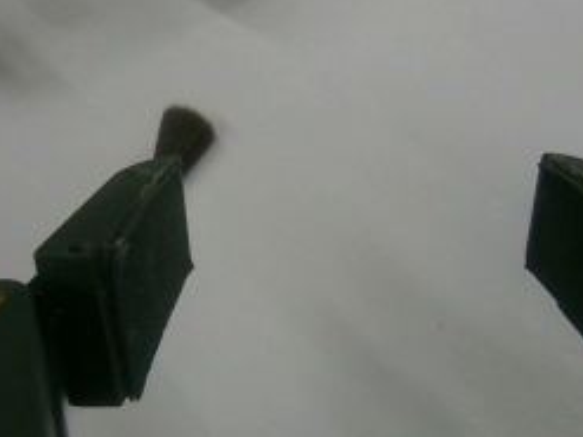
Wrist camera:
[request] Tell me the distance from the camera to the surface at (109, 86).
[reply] It's roughly 11.1 in from the lens.
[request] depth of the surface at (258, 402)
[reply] Roughly 6.7 in from the viewpoint.
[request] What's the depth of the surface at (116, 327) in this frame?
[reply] Its depth is about 2.9 in.
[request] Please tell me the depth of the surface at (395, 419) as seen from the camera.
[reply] Estimated at 6.2 in.
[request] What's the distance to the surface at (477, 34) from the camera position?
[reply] Looks like 9.9 in.
